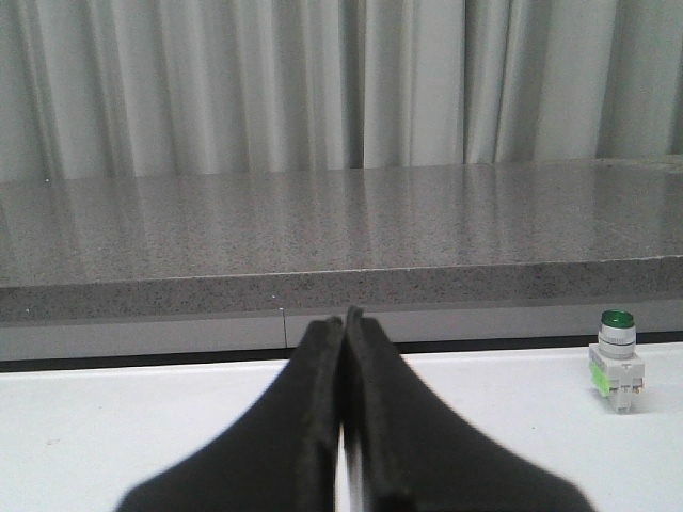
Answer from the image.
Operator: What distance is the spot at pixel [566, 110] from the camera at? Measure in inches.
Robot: 45.2in
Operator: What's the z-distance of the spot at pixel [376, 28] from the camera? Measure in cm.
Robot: 105.0cm
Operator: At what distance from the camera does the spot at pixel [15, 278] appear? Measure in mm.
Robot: 540mm
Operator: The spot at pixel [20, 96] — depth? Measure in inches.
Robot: 43.1in
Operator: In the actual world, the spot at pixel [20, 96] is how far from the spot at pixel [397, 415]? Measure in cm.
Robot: 125.9cm
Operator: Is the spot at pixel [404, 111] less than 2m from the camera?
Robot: Yes
